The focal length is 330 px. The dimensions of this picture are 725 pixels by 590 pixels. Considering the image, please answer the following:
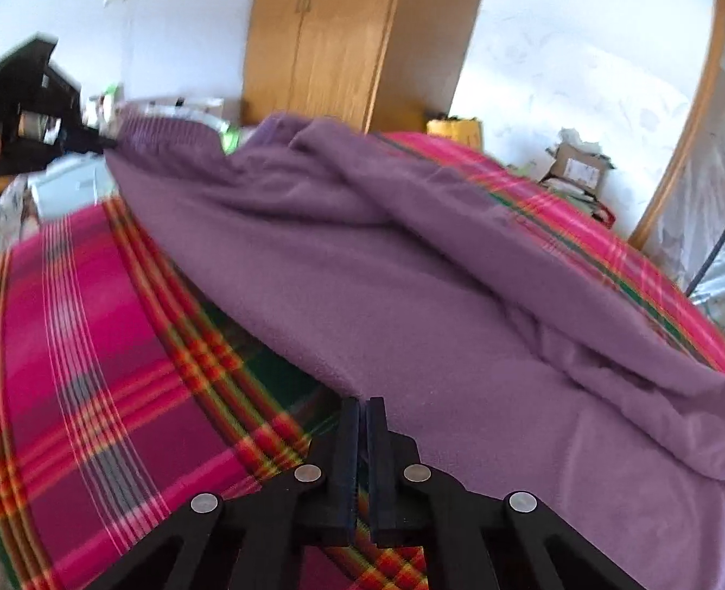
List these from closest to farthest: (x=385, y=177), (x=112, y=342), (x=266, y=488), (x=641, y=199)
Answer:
1. (x=266, y=488)
2. (x=112, y=342)
3. (x=385, y=177)
4. (x=641, y=199)

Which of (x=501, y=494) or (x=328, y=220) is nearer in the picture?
(x=501, y=494)

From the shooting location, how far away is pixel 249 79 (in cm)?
129.2

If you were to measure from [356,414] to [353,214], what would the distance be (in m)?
0.18

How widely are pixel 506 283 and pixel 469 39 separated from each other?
4.816 ft

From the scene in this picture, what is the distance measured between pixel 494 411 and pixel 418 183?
0.17 m

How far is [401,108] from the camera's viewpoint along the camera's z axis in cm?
110.5

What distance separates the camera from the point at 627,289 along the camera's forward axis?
31.4 cm

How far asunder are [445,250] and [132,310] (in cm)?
21.0

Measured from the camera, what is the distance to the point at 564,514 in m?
0.11

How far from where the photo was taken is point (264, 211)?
246 mm

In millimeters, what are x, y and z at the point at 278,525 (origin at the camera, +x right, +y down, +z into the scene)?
(-18, 48, 57)

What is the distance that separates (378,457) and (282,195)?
220 mm

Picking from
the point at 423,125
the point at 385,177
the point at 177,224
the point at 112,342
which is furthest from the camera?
the point at 423,125

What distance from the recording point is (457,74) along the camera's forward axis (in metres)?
1.20

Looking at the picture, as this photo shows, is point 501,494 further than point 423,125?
No

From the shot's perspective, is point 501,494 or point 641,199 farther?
point 641,199

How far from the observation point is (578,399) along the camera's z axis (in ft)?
0.55

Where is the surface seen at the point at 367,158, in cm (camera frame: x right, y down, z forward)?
(0.4, -11.8, 27.4)

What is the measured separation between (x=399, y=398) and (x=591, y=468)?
11.7cm

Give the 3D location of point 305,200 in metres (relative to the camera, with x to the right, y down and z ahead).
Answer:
(-0.043, -0.073, 0.249)

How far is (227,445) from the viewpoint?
0.13 meters

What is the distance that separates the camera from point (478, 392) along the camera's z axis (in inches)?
6.43
